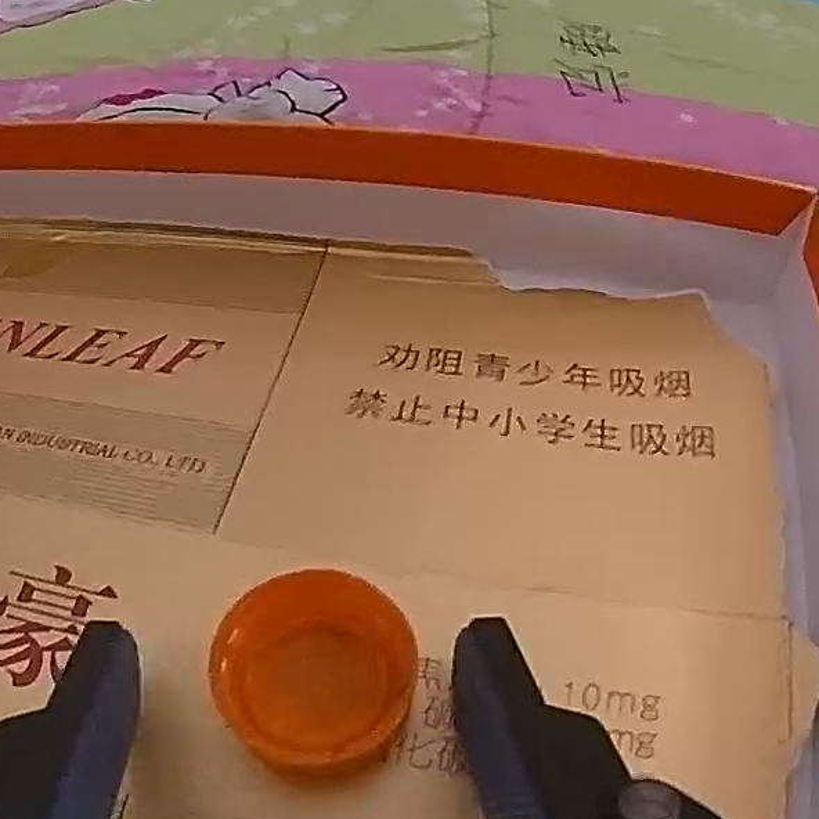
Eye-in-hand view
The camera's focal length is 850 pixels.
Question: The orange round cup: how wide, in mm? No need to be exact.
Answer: around 30 mm

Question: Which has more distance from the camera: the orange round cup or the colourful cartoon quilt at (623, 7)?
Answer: the colourful cartoon quilt

